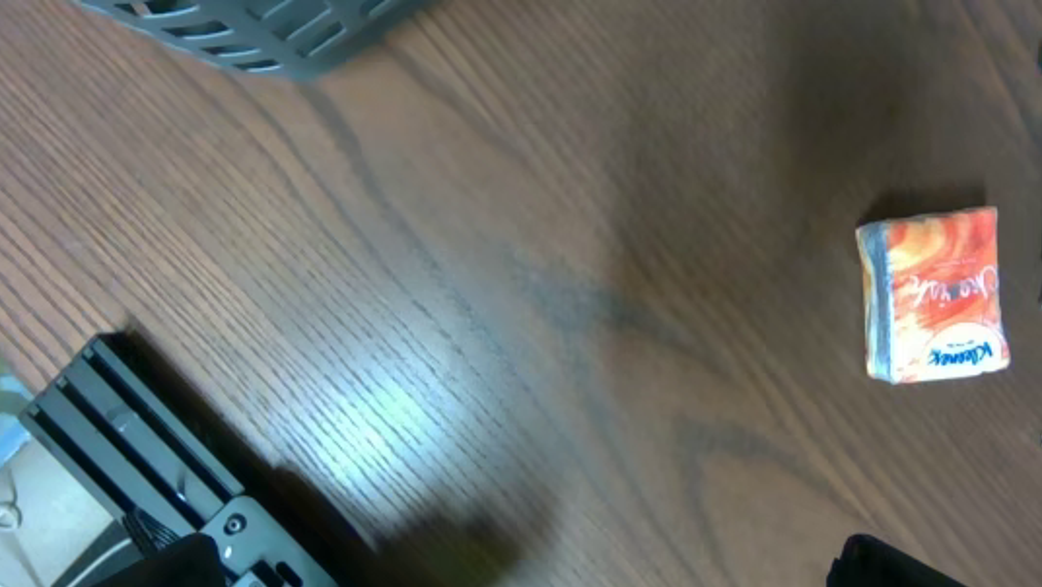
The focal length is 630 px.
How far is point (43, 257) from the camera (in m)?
0.323
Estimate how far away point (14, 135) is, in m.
0.319
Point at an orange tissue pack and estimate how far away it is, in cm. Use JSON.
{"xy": [930, 253], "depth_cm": 26.9}
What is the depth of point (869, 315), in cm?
29.4
